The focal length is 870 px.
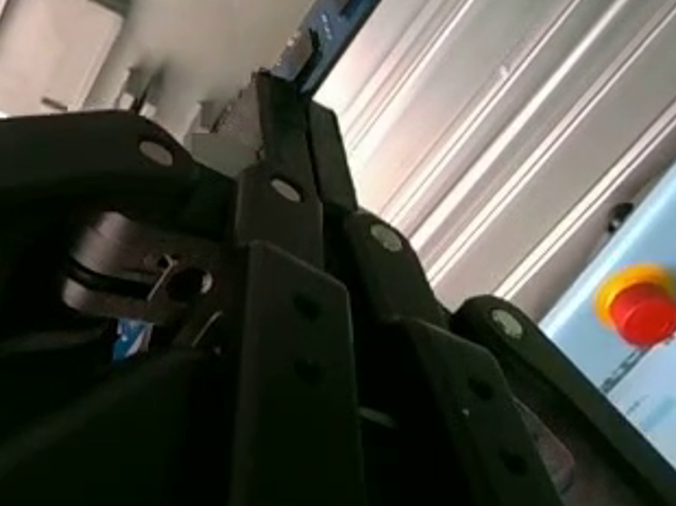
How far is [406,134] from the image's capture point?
41.2cm

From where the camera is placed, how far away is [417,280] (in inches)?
5.03

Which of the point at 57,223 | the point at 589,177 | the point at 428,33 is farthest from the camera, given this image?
the point at 589,177

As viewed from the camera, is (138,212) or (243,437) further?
(138,212)

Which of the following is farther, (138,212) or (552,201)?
(552,201)

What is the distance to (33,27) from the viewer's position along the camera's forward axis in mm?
357

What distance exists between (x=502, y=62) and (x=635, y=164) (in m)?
0.089

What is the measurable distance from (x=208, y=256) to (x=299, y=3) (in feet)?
0.887

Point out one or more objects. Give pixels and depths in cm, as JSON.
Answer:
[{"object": "red round push-button", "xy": [646, 315], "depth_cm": 41.0}]

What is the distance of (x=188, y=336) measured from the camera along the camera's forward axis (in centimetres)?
10.8

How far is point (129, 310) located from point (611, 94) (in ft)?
1.133

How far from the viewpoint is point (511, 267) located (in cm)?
46.3

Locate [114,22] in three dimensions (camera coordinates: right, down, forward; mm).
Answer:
(-93, -96, 349)

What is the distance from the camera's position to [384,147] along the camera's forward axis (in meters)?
0.415

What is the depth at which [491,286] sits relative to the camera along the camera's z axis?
469 millimetres

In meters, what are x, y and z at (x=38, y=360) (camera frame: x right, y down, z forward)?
(-0.036, 0.013, 0.101)

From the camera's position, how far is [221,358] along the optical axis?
0.092 metres

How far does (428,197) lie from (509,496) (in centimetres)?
35.2
